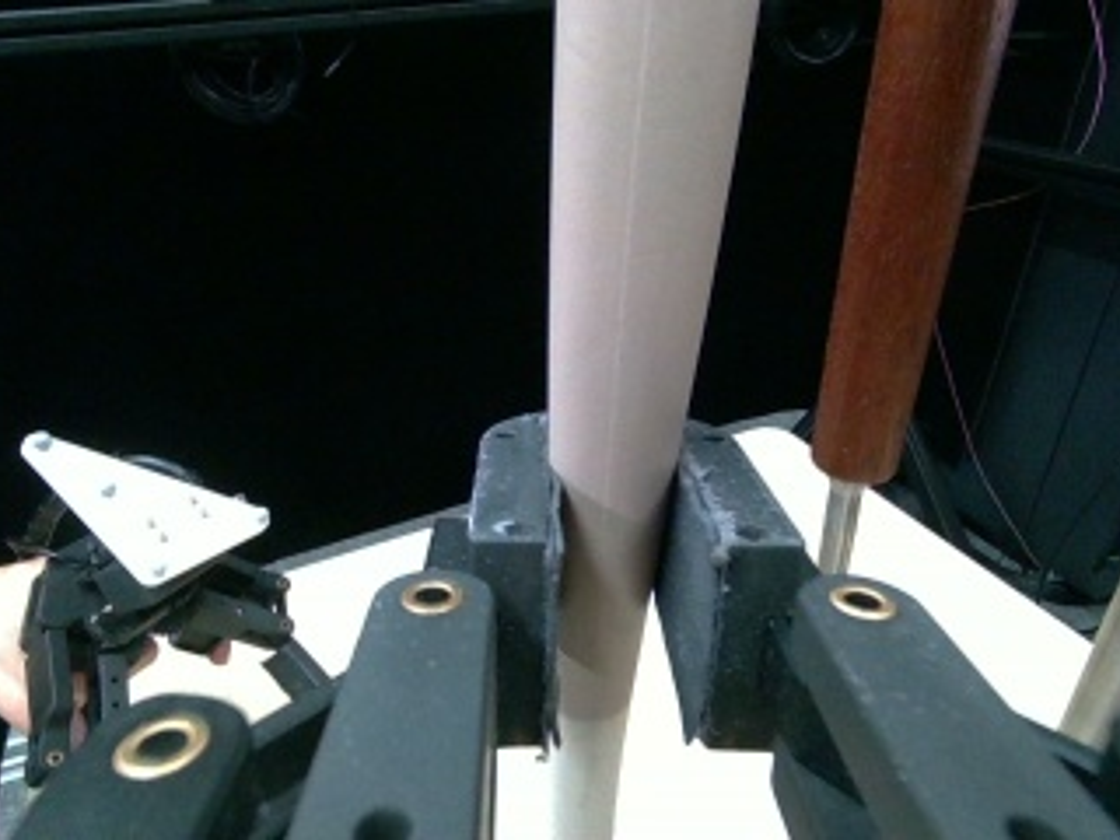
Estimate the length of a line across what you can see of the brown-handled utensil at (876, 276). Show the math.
Physical size ≈ 1.8 cm
Endpoints: (841, 269), (940, 291)
Size in the image = √((940 − 841)² + (291 − 269)²) = 101 px
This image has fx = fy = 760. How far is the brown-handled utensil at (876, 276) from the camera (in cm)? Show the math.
Depth = focal length × physical size ÷ size in the image = 760 × 1.8 ÷ 101 = 13.5 cm
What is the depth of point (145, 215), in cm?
94.0
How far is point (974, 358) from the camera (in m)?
1.347
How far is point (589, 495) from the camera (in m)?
0.084
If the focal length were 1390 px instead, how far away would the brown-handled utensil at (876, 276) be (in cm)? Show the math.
Depth = focal length × physical size ÷ size in the image = 1390 × 1.8 ÷ 101 = 24.8 cm
